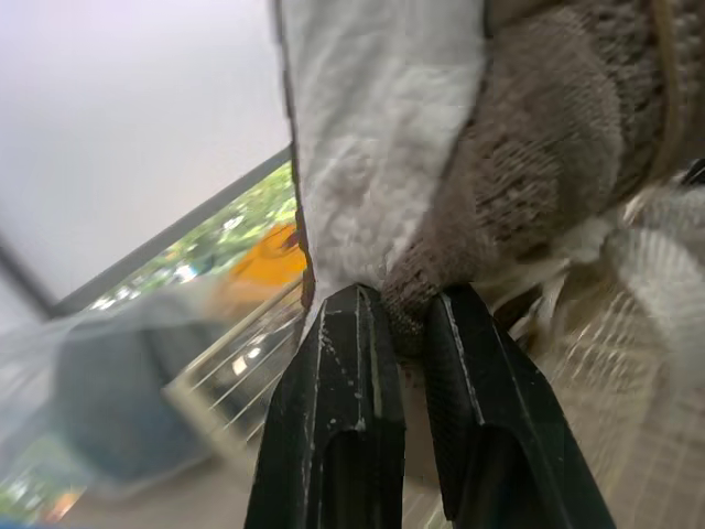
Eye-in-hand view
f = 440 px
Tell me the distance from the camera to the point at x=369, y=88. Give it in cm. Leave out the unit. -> 8.9
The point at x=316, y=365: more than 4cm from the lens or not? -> Yes.
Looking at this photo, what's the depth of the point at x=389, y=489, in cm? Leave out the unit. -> 6.5
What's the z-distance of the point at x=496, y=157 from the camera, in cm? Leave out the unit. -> 7.0
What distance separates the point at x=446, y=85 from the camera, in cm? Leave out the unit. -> 7.6
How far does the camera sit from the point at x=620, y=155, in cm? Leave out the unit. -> 6.7
